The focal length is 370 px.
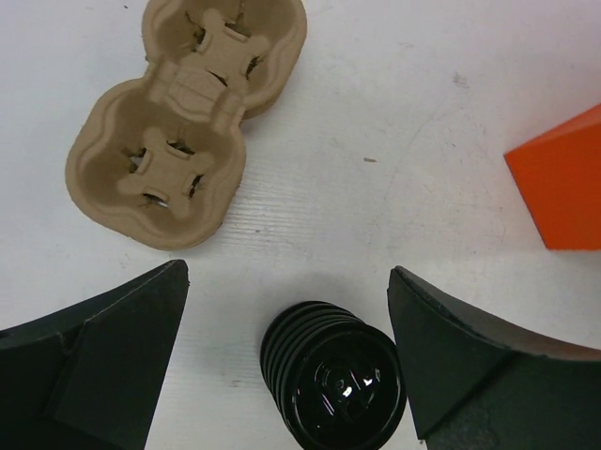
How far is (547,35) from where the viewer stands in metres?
0.39

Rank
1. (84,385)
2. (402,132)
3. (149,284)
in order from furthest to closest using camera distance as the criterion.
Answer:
(402,132) > (149,284) > (84,385)

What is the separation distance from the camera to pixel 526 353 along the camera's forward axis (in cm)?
6.3

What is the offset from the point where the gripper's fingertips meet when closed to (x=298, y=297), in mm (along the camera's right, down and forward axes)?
(5, 43, 175)

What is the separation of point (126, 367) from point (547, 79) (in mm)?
469

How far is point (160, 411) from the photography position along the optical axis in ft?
0.98

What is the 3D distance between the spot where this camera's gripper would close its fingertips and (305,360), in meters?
0.11

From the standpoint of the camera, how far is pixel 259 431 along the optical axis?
31.2 centimetres

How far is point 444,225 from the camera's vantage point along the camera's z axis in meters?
0.36

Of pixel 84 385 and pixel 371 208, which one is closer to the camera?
pixel 84 385

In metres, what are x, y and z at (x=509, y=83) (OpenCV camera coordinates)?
(0.219, -0.151, 0.379)

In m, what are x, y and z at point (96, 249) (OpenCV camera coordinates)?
(-0.163, 0.017, 0.295)

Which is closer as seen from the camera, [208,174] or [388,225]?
[208,174]

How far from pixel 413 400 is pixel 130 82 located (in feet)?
0.81

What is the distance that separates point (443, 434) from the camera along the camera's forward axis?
0.296ft

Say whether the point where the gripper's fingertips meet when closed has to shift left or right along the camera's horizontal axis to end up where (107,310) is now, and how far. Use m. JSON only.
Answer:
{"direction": "left", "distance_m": 0.043}

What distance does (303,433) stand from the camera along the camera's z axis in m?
0.23

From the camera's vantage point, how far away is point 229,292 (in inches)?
12.34

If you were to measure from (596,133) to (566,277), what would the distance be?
0.17 metres

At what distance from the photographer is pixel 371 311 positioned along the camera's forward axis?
33.7cm

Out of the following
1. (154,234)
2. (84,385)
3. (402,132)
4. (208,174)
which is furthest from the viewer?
(402,132)

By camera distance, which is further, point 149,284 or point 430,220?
point 430,220

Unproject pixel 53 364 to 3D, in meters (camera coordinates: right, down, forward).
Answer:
(-0.047, 0.026, 0.070)

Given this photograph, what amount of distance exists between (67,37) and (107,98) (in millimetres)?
114

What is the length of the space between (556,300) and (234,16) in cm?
40.8

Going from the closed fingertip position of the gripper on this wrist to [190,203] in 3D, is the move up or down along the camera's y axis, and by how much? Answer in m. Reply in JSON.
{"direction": "up", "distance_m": 0.037}

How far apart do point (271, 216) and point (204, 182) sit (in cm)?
7.6
